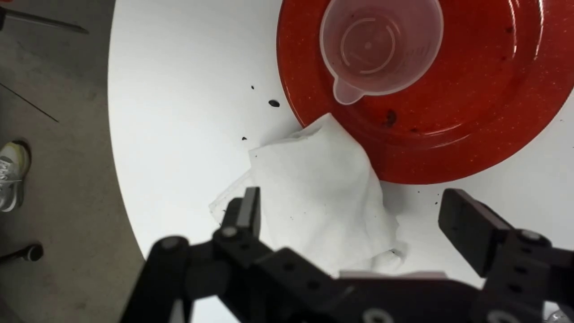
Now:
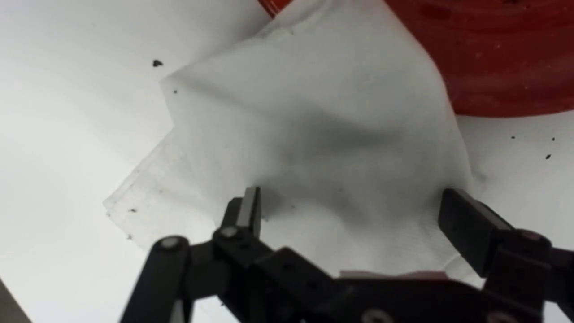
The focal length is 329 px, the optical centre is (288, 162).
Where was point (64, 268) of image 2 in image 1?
hidden
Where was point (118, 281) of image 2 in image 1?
hidden
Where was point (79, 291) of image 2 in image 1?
hidden
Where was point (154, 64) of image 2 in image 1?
[246, 140]
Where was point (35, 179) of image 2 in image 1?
[174, 189]
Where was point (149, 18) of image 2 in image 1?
[247, 119]
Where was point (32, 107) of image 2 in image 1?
[181, 153]
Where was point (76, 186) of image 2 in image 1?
[195, 195]
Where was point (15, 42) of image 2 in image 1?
[179, 123]
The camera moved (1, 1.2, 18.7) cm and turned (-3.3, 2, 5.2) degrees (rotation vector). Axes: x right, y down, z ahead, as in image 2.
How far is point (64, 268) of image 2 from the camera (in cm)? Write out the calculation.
In image 1: hidden, so can't triangulate
Depth ≈ 22.6 cm
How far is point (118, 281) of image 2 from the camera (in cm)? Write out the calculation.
In image 1: hidden, so can't triangulate
Depth ≈ 22.6 cm
